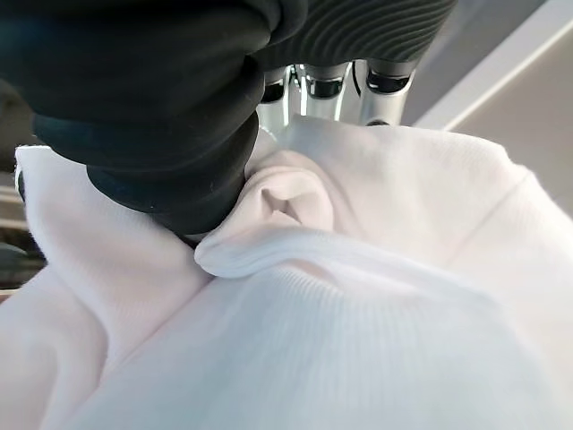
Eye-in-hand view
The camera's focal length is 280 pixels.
Any idea how far pixel (75,177) is from pixel (114,331) (meters)?

0.043 meters

Pixel (209,338) — depth (meters)?

0.071 meters

Estimate how far from the lens pixel (141,178) is. Give it in meters.

0.063 meters

